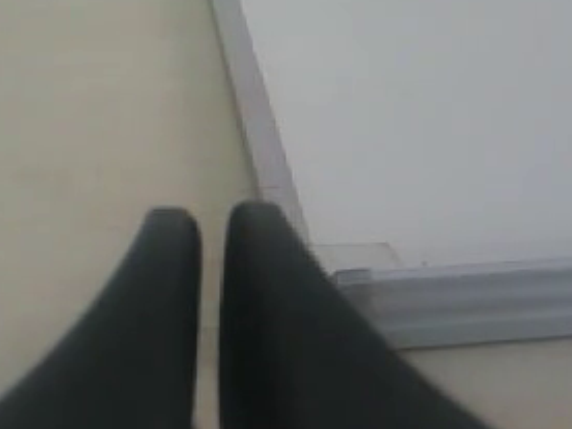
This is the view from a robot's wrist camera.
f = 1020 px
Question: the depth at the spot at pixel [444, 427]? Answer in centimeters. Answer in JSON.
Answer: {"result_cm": 7.5}

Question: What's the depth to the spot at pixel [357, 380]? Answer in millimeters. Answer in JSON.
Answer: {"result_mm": 81}

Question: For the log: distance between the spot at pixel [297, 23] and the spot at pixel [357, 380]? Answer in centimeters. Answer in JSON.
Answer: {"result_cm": 43.7}

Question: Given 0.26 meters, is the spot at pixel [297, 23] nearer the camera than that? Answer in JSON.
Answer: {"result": false}

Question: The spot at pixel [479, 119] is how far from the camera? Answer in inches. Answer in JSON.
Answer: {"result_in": 17.8}

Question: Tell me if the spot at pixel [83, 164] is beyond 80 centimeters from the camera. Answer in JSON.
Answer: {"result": false}

